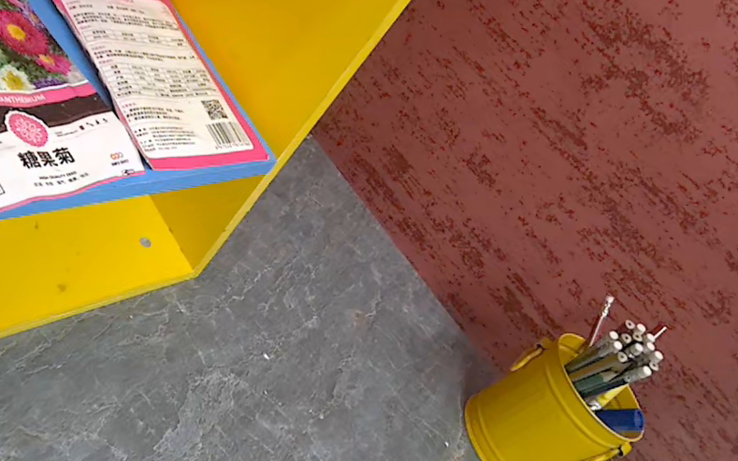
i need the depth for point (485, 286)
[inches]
Estimated at 31.1 inches.
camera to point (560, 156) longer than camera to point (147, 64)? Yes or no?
yes
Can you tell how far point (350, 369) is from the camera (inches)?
About 23.1 inches.
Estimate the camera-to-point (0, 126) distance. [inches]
The camera is 11.5 inches from point (0, 126).
